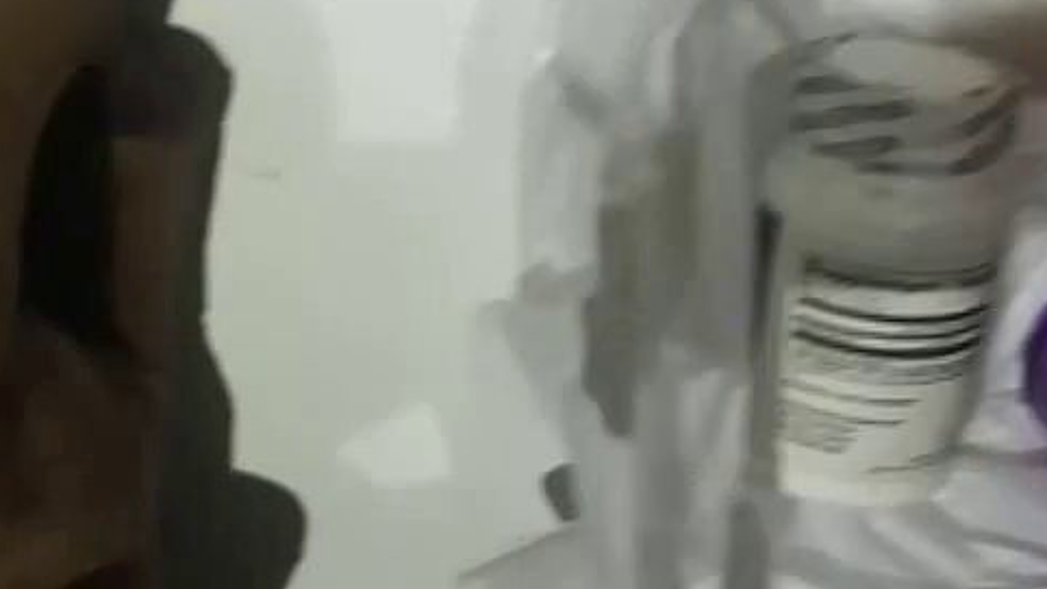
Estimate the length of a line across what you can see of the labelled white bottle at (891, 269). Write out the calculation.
Real size ≈ 4.3 cm
Endpoints: (767, 263), (997, 275)
Apparent size = √((997 − 767)² + (275 − 263)²) = 230 px
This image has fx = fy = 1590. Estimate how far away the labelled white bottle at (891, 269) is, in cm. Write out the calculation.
Distance = focal length × real size / apparent size = 1590 × 4.3 / 230 = 29.7 cm
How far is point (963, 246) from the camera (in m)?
0.286
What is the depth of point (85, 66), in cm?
30.6
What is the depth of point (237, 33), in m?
0.328
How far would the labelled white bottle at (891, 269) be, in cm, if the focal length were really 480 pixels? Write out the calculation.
Distance = focal length × real size / apparent size = 480 × 4.3 / 230 = 9.0 cm
